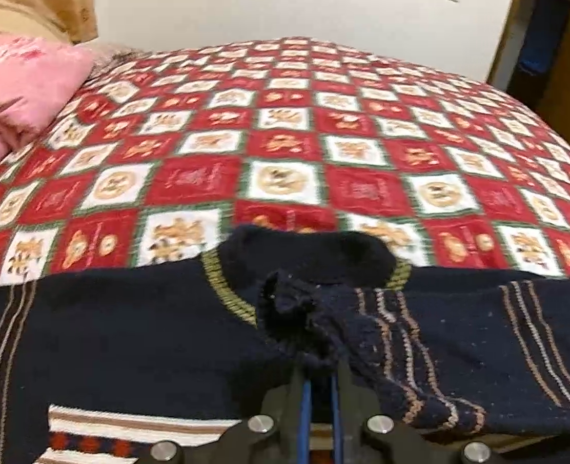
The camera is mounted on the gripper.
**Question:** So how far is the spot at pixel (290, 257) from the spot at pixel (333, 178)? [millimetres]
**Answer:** about 143 mm

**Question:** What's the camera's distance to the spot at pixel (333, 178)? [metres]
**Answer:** about 0.357 m

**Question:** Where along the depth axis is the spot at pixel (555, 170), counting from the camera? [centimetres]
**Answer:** about 48.6 cm

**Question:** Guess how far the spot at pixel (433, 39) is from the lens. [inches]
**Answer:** about 62.9 in

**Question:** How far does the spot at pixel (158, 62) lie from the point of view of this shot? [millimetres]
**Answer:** about 837 mm

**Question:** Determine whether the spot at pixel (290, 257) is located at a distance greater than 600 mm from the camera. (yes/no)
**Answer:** no

